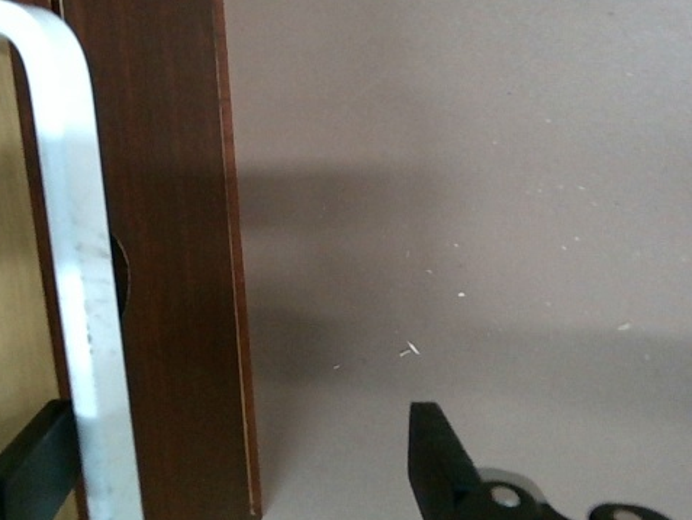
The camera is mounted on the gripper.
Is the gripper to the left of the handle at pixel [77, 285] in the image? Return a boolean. False
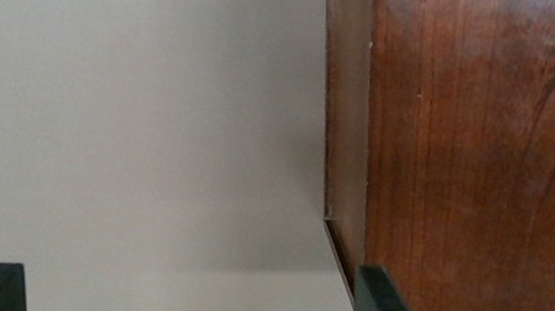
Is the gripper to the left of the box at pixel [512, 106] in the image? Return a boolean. True
